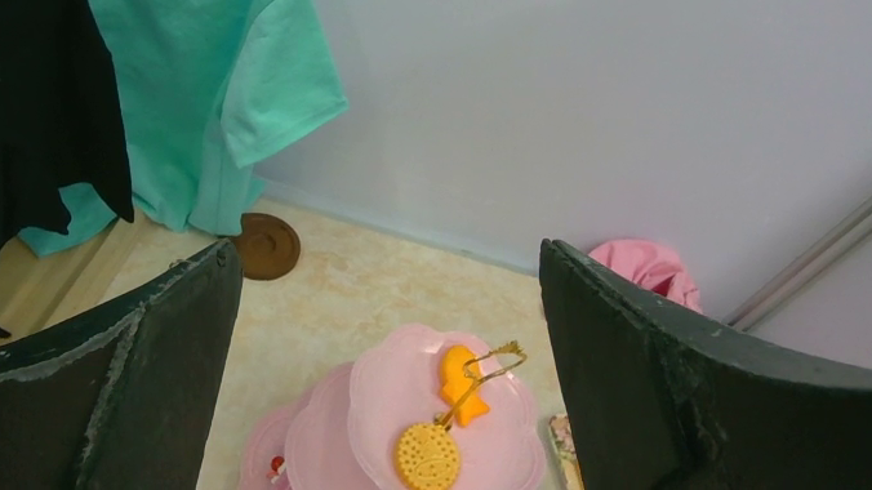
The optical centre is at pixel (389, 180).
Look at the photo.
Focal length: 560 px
Estimate the round yellow biscuit's position minus the fingertip point, component-wise along the camera axes x right, y down, z forward, in millimetres.
(26, 173, 237)

Find x, y, z, in millimetres, such that the orange fish-shaped snack is at the fingertip point plus (x, y, z) along the camera axes x right, y down, z forward.
(64, 154, 271)

